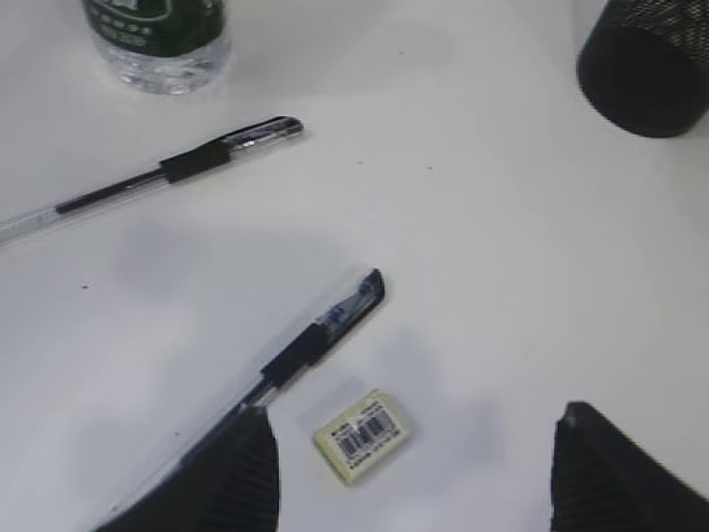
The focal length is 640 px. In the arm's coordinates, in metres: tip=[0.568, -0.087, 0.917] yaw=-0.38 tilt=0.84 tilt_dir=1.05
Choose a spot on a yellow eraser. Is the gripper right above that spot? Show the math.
Yellow eraser: pixel (372, 429)
Spot straight below the gripper: (350, 493)
Gap right in the image ~ 0.006 m
Gap up in the image ~ 0.022 m
Image right, in the arm's axes = (cos(yaw), sin(yaw)) = (cos(-0.38), sin(-0.38)) = (0.929, -0.371)
Image up, in the arm's axes = (-sin(yaw), cos(yaw)) = (0.371, 0.929)
Move = gap right * image right + gap up * image up = 0.006 * (0.929, -0.371) + 0.022 * (0.371, 0.929) = (0.014, 0.018) m
Target = tip + move = (0.568, -0.087) + (0.014, 0.018) = (0.582, -0.069) m
Distance to move = sqrt(0.014**2 + 0.018**2) = 0.023 m
Lined up (within 0.02 m)? 0.023 >= 0.02, so no
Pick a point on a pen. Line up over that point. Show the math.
Pen: pixel (213, 155)
Spot straight below the gripper: (350, 493)
Gap right in the image ~ -0.066 m
Gap up in the image ~ 0.147 m
Image right, in the arm's axes = (cos(yaw), sin(yaw)) = (cos(-0.38), sin(-0.38)) = (0.929, -0.371)
Image up, in the arm's axes = (-sin(yaw), cos(yaw)) = (0.371, 0.929)
Move = gap right * image right + gap up * image up = -0.066 * (0.929, -0.371) + 0.147 * (0.371, 0.929) = (-0.007, 0.161) m
Target = tip + move = (0.568, -0.087) + (-0.007, 0.161) = (0.561, 0.074) m
Distance to move = sqrt((-0.007)**2 + 0.161**2) = 0.161 m
Already lined up (within 0.02 m)? 0.161 >= 0.02, so no
